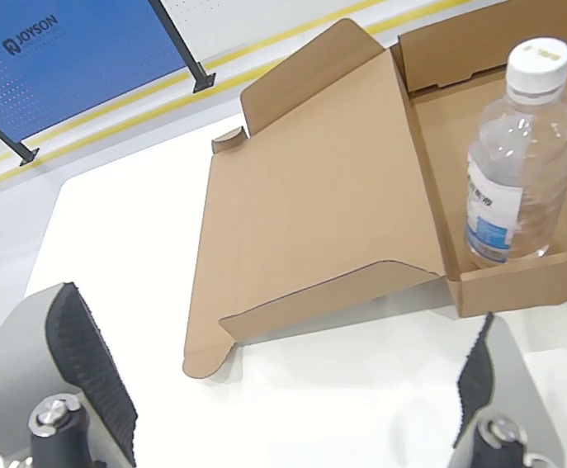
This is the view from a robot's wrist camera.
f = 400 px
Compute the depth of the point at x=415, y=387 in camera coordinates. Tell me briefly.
0.306 m, roughly.
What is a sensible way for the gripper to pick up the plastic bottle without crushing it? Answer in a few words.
Grip its sides gently
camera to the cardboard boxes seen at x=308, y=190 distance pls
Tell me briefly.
Somewhere near 0.431 m.
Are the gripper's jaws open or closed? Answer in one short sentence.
The gripper is open.
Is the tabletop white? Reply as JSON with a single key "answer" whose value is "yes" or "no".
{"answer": "yes"}
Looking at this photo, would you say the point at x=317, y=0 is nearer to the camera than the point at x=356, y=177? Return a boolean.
false
